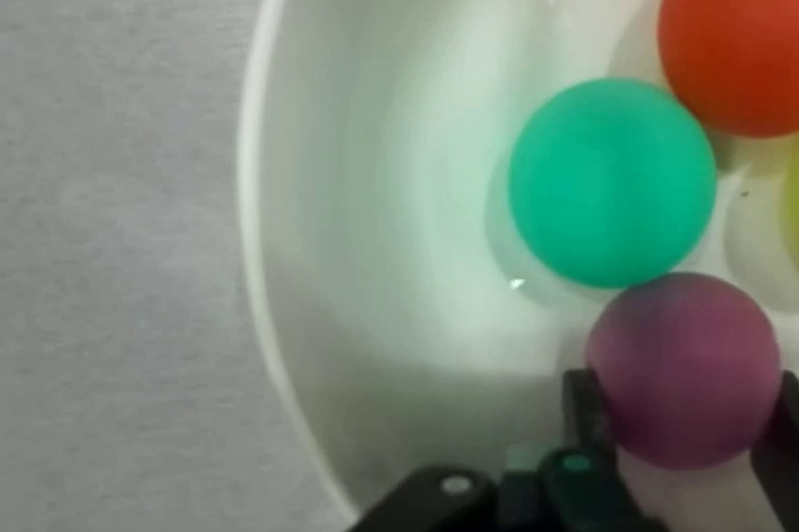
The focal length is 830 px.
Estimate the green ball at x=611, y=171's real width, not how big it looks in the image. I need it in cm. 3.9 centimetres
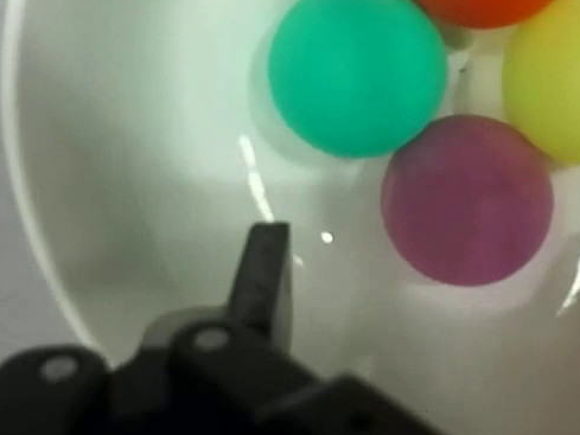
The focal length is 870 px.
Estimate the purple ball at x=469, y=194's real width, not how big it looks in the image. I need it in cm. 3.8 centimetres
